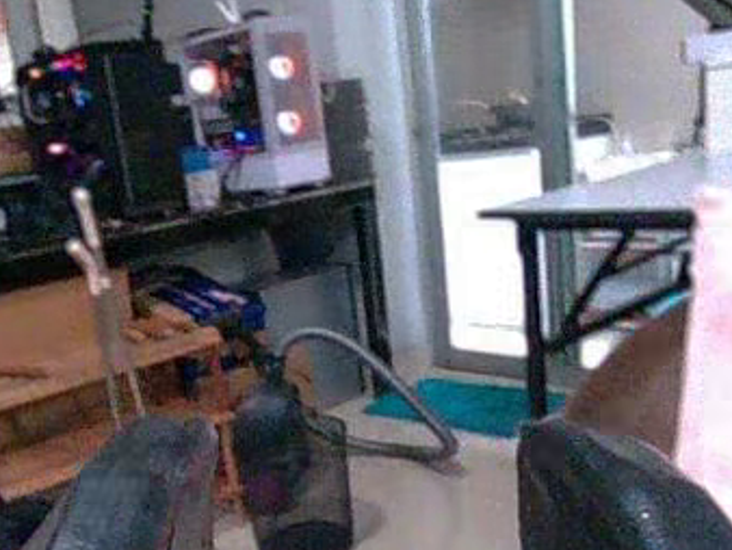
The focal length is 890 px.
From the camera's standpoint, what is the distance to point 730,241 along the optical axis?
719mm

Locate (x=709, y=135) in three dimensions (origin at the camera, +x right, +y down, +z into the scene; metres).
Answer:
(0.622, -0.249, 1.690)

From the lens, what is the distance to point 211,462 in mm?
99

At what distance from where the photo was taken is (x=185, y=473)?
0.080m

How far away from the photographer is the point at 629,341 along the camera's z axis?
83.8 centimetres

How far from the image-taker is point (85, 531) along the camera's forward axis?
0.214ft

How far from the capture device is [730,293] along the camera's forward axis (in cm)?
70.0

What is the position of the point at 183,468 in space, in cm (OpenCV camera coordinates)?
(-1.7, 1.8, 8.0)

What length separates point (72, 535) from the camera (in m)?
0.065

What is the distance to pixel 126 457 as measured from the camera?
0.253ft

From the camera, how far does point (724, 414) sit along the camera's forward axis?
66.7 centimetres
